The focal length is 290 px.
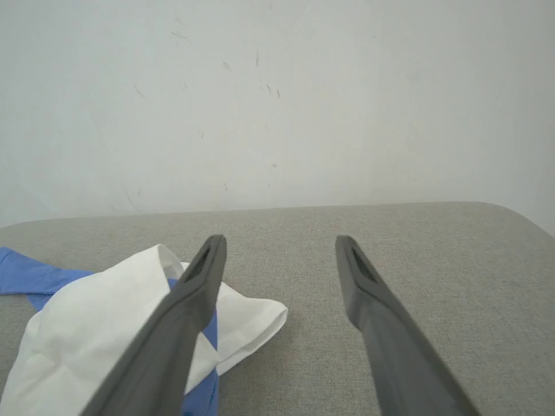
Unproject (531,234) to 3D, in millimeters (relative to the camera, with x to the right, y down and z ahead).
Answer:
(377, 39, 407)

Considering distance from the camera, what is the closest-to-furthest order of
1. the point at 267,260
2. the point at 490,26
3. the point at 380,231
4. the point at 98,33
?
1. the point at 267,260
2. the point at 380,231
3. the point at 490,26
4. the point at 98,33

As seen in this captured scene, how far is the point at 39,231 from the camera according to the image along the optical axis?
22.00 inches

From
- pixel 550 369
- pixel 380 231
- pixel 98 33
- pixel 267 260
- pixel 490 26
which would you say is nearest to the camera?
pixel 550 369

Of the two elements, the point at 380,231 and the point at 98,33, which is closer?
the point at 380,231

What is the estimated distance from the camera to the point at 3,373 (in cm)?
26.9

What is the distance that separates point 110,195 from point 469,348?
80.5 centimetres

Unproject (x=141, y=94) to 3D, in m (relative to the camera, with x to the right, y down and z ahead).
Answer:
(-0.293, -0.244, 0.612)

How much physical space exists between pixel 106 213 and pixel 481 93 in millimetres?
927

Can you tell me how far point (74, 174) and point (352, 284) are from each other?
33.40 inches

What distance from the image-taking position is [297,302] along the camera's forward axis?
308 mm

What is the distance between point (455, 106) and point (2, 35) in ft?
3.14

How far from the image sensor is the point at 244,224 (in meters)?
0.48

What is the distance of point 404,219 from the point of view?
46.1 centimetres

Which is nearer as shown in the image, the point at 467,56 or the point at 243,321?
the point at 243,321

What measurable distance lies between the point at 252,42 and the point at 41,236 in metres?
0.54

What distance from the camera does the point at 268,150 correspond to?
64.2 centimetres

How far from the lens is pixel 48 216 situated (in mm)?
807

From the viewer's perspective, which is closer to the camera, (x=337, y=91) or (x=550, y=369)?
(x=550, y=369)

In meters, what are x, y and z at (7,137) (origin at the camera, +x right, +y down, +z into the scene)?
(-0.678, -0.178, 0.699)

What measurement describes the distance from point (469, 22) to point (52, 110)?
0.88 m

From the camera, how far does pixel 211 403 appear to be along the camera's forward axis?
19.9cm

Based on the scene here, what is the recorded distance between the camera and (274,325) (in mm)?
267
